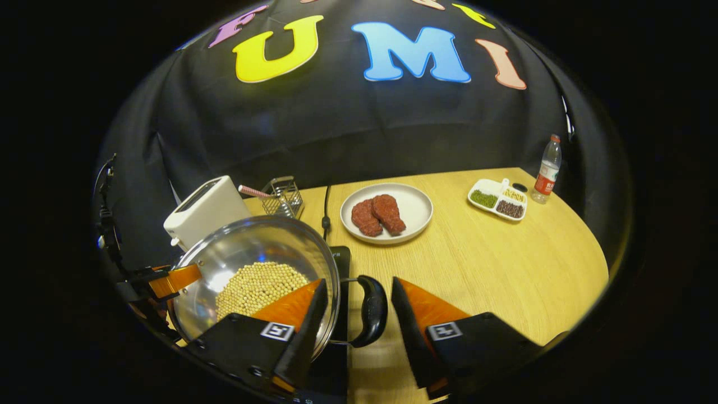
* **sensor-to-round white plate located at column 418, row 210 distance:** 39.7 cm
* **sensor-to-white divided dish located at column 496, row 199 distance:** 37.1 cm
* **sensor-to-spot at column 411, row 301 distance:** 10.4 cm
* **sensor-to-spot at column 231, row 270 distance:** 22.7 cm
* **sensor-to-light wooden counter located at column 493, row 264 distance:** 24.0 cm
* **sensor-to-spot at column 225, row 160 distance:** 50.1 cm
